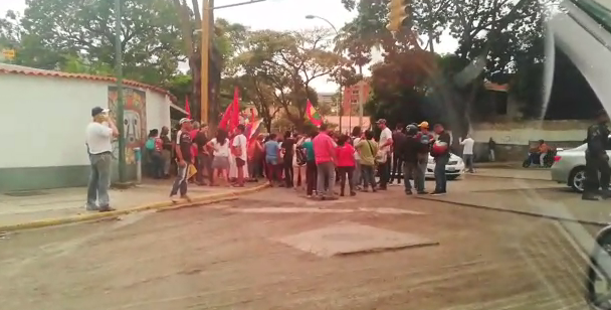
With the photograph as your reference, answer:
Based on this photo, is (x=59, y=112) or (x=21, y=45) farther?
(x=21, y=45)

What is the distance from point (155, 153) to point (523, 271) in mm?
12725

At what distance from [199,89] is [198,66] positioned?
2.43 feet

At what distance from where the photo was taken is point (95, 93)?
14.9m

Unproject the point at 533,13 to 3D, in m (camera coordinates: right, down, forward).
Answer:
(3.89, -2.41, 10.42)

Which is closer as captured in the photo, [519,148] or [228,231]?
[228,231]

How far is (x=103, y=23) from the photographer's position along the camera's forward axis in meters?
33.9

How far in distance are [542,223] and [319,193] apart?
4.85 meters

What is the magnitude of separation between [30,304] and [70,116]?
9912mm

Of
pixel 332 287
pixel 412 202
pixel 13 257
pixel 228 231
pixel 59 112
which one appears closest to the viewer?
pixel 332 287

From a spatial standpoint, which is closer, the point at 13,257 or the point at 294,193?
the point at 13,257

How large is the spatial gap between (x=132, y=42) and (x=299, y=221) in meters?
27.7

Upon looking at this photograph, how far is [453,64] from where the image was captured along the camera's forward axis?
17.0 metres

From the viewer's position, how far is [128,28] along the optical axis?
34031 millimetres

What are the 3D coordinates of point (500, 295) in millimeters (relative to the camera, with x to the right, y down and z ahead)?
(1712, 1228, 5344)

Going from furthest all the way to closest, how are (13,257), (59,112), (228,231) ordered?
(59,112) > (228,231) > (13,257)

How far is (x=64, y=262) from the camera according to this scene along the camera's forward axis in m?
6.82

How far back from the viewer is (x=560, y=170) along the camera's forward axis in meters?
13.0

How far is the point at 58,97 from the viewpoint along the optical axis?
552 inches

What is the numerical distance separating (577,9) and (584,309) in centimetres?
258

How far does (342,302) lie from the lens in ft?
16.8

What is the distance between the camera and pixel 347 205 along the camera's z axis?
11.6m

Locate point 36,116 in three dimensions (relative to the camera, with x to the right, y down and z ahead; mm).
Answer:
(-5979, -861, 13570)
